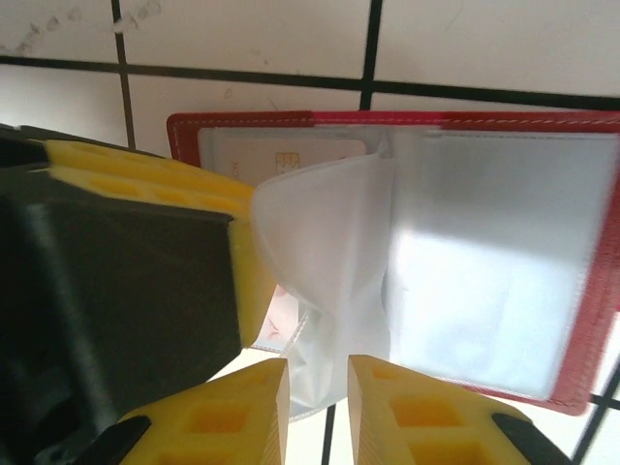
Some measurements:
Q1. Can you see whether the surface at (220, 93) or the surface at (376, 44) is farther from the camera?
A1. the surface at (220, 93)

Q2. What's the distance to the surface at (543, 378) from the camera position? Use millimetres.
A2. 137 millimeters

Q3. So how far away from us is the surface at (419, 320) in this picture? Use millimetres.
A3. 145 millimeters

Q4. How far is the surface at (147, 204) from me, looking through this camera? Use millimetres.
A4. 75 millimeters

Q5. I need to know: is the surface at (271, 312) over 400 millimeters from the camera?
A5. no

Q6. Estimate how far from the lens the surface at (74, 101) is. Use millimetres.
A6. 167 millimeters

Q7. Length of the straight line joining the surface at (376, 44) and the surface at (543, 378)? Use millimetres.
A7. 130 millimeters

